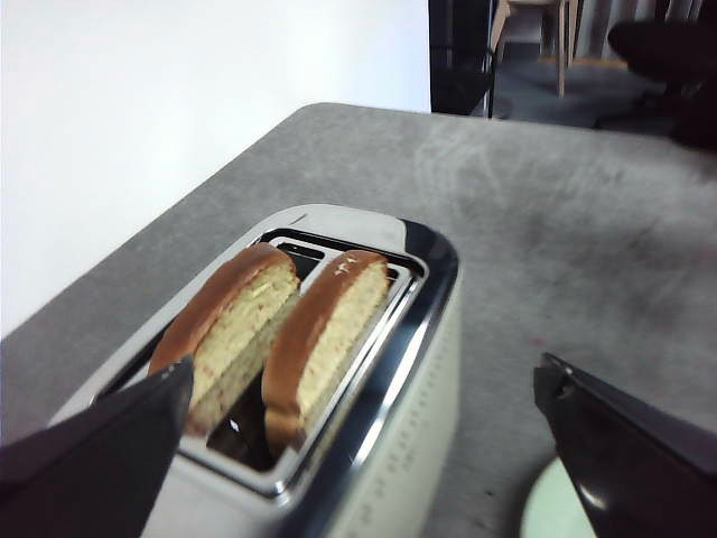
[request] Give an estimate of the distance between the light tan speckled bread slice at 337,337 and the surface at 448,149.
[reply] around 61.7 cm
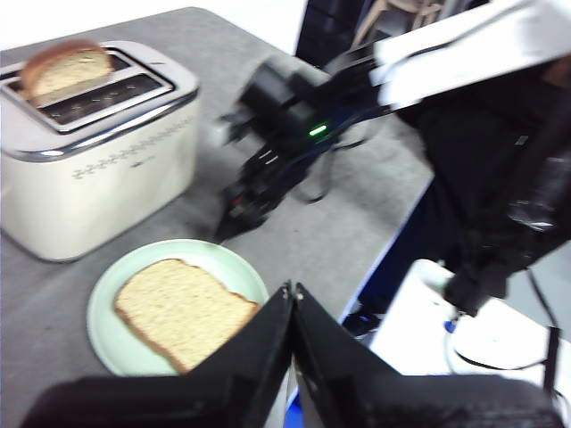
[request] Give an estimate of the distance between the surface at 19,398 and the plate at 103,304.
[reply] around 11.5 cm
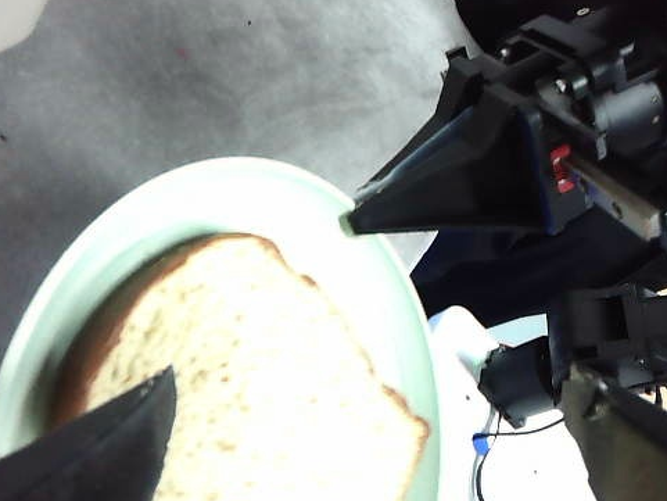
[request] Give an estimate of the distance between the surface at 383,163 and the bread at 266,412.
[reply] around 40.0 cm
